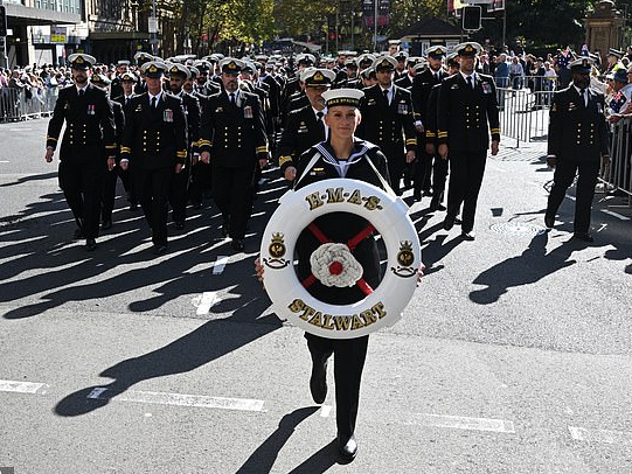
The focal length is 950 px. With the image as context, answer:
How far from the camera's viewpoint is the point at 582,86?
37.3 feet

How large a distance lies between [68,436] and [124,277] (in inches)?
164

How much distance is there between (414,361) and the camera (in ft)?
22.6

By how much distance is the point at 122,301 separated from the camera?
8621 mm

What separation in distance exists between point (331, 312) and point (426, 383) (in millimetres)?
1563

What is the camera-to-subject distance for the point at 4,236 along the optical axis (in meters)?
11.8

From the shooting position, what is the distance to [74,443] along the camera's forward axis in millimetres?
5429

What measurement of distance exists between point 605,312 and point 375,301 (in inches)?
152

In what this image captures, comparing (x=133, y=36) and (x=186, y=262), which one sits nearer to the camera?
(x=186, y=262)

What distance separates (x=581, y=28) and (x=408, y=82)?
1682 inches

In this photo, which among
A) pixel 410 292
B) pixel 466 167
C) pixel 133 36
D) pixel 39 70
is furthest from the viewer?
pixel 133 36

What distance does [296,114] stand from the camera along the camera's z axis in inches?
386

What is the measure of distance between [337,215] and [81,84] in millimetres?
6736

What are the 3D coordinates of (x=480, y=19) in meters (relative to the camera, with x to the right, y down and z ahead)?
(3.53, -4.67, 20.23)

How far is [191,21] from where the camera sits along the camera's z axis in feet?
262

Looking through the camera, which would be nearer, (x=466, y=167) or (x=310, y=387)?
(x=310, y=387)

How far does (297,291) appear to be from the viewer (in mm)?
5169

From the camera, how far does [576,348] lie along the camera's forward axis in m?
7.25

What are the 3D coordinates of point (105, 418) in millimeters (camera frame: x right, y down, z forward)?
(-1287, 1112, 5799)

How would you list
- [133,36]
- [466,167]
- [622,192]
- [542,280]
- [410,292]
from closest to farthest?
[410,292], [542,280], [466,167], [622,192], [133,36]

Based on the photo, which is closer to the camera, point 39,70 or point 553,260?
point 553,260

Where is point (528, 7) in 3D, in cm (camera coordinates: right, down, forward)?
(1224, -1321, 5428)

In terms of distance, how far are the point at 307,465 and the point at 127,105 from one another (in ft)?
22.3
